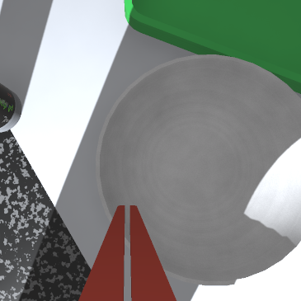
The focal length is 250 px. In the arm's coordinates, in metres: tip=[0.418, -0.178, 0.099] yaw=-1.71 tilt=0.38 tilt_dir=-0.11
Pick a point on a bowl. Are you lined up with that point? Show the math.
Bowl: at (214, 167)
Spot straight below the gripper: (128, 193)
Error right in the picture ≈ 0.080 m
Error up in the picture ≈ 0.022 m
Picture right, in the arm's axes = (cos(yaw), sin(yaw)) = (cos(-1.71), sin(-1.71)) = (-0.139, -0.990)
Picture up, in the arm's axes = (-sin(yaw), cos(yaw)) = (0.990, -0.139)
Move = error right · picture right + error up · picture up = 0.080 · (-0.139, -0.990) + 0.022 · (0.990, -0.139) = (0.011, -0.082) m
New position = tip + move = (0.418, -0.178) + (0.011, -0.082) = (0.429, -0.260) m
Length of the move = √(0.011² + (-0.082)²) = 0.083 m
Lined up (within 0.02 m)? 0.083 ≥ 0.02, so no
